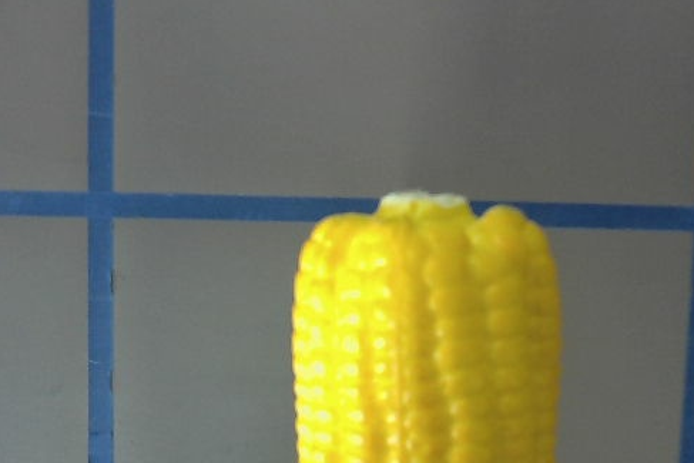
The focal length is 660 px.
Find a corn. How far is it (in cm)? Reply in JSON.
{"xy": [428, 304], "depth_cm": 11.0}
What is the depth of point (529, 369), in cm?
11.5
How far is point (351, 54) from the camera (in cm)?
24.3
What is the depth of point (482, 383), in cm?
11.2
